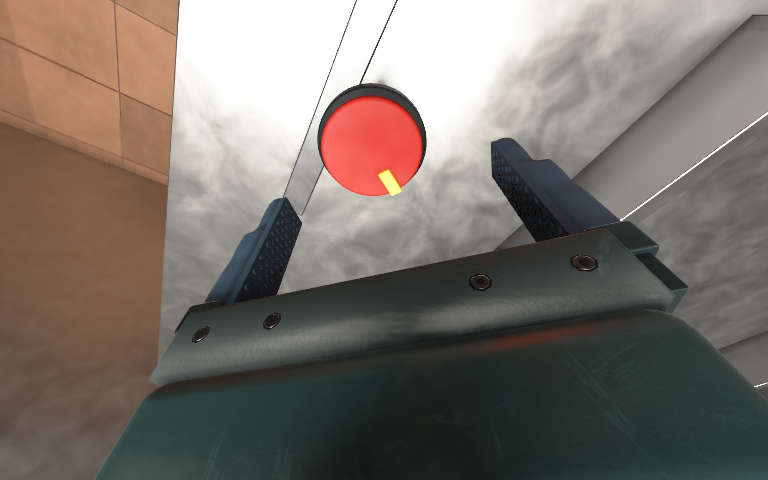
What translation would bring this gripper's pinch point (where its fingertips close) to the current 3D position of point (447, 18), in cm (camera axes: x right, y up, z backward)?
(5.2, 15.6, -7.9)

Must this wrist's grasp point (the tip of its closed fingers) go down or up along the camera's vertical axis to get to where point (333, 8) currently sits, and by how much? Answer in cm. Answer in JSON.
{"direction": "up", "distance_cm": 16.0}

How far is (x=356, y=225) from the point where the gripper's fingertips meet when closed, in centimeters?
22.1

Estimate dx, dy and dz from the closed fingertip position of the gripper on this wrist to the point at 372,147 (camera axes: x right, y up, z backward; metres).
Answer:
(-0.013, 0.060, -0.114)

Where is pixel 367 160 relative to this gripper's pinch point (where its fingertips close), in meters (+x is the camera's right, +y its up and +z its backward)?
(-0.018, 0.050, -0.123)

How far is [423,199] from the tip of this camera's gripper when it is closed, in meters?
0.199

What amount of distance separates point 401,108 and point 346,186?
0.311 ft

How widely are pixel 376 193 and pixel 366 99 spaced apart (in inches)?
3.68

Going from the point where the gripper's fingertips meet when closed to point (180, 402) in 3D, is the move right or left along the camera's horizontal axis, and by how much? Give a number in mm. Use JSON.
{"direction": "left", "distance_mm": 44}

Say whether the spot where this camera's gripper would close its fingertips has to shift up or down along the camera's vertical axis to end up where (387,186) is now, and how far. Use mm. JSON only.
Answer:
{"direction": "up", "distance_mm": 27}

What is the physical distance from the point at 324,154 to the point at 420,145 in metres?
0.094

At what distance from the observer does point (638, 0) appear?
0.730 feet

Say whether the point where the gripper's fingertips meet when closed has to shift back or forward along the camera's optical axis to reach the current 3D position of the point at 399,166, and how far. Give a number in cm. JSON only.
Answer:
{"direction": "forward", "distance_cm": 12.7}

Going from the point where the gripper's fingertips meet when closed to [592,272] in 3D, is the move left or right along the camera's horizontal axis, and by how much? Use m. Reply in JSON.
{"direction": "right", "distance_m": 0.039}

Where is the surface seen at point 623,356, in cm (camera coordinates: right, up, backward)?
(3.6, -1.8, -4.1)

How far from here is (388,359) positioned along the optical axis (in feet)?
0.168

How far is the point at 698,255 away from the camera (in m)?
0.399

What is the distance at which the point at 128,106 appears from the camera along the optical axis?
1.075 metres

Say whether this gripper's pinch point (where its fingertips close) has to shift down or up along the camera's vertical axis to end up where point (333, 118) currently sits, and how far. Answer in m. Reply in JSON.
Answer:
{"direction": "up", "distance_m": 0.081}

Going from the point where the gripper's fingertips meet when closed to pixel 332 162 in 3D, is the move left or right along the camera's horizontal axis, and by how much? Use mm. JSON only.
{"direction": "left", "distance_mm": 53}
